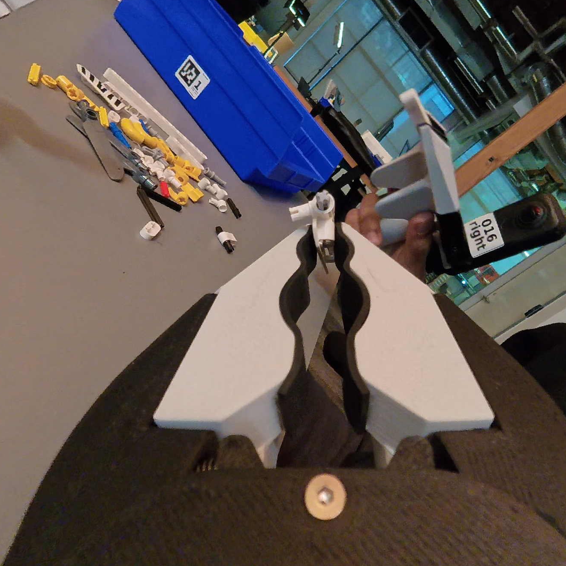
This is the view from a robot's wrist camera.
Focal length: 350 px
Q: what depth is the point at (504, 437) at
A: 5.8 centimetres
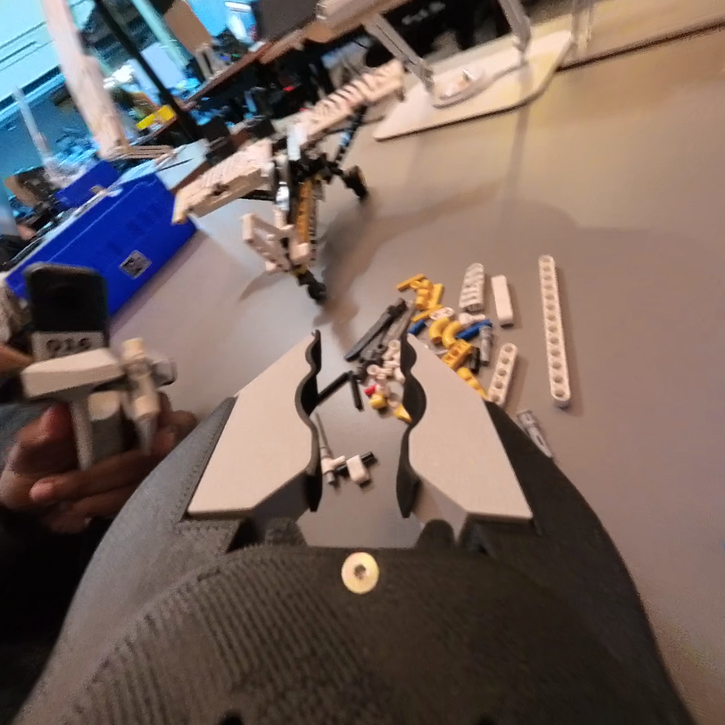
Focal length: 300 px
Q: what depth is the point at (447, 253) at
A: 25.0 centimetres
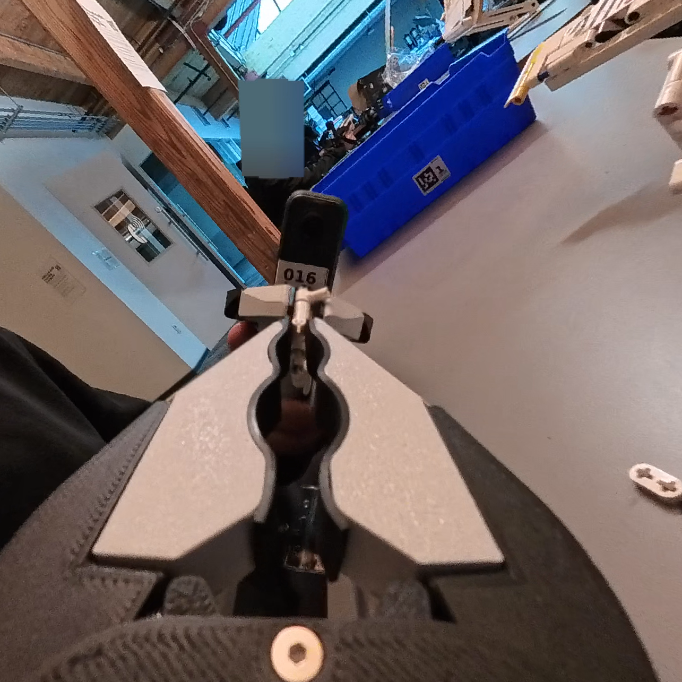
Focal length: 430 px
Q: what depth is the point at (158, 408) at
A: 8.9 centimetres
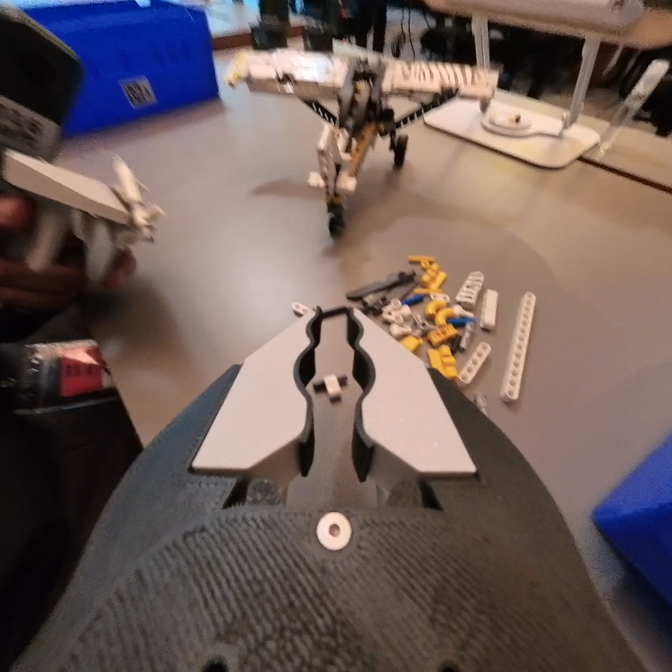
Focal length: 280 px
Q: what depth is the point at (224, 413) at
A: 7.7 centimetres
